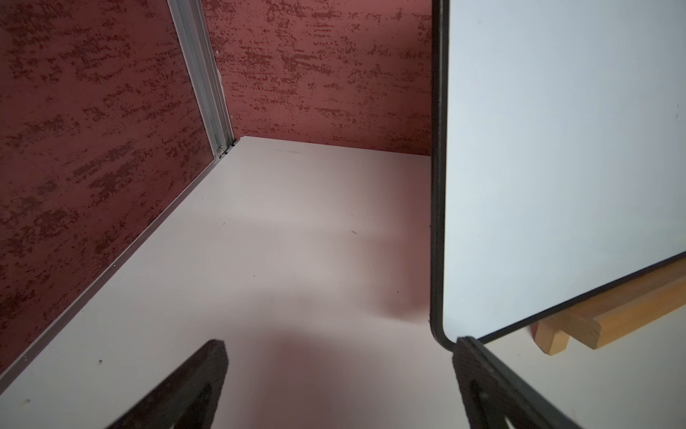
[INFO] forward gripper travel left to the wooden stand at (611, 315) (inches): 2.0
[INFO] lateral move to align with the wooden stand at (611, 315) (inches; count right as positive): 7.1
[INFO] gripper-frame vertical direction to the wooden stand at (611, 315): down
